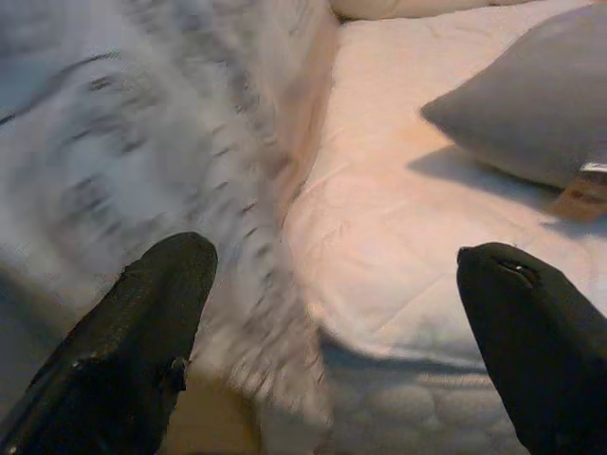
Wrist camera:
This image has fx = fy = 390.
Which has the lower depth value, pixel (75, 145) or pixel (321, 247)?
Answer: Pixel (75, 145)
What's the spatial distance between pixel (321, 247) and pixel (407, 437)? Give it in centimetres. A rough figure will do.
Answer: 26cm
Please tell me the depth of pixel (489, 18) as seen from the camera. Give it in centimetres. A rough figure will do.
Answer: 102cm
Measure pixel (73, 56) to pixel (489, 18), straight line. Give it in centimetres. A rough figure will do.
Answer: 113cm
